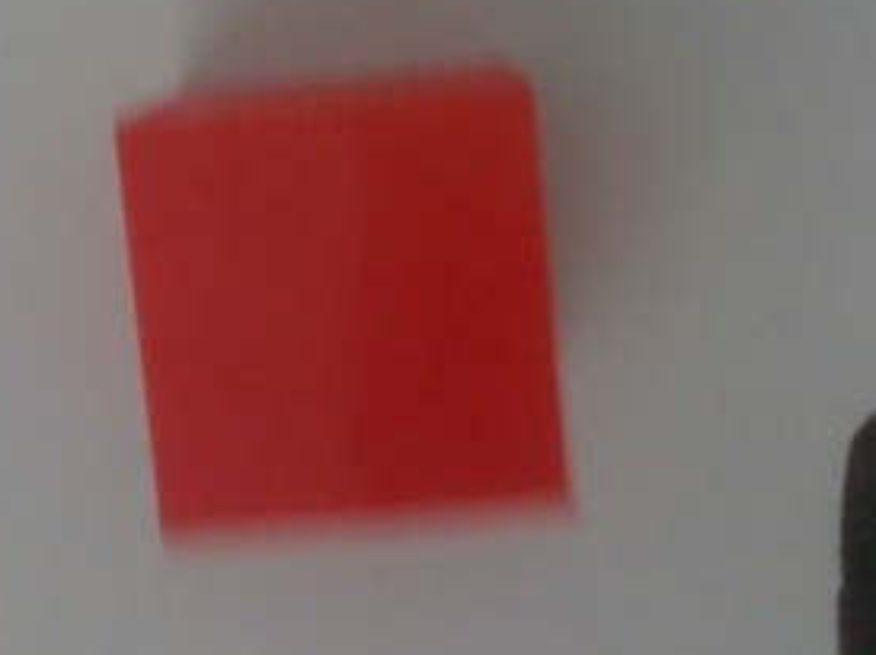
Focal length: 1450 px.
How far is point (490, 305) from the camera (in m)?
0.167
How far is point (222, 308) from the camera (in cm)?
16.8
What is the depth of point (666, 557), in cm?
22.1
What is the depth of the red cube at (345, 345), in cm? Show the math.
Actual span ~ 4.9 cm
Opposite edges: (322, 89), (360, 512)
Span in pixels = sqrt((360 - 322)**2 + (512 - 89)**2) = 425 px
Distance = focal length * actual span / span in pixels = 1450 * 4.9 / 425 = 16.7 cm
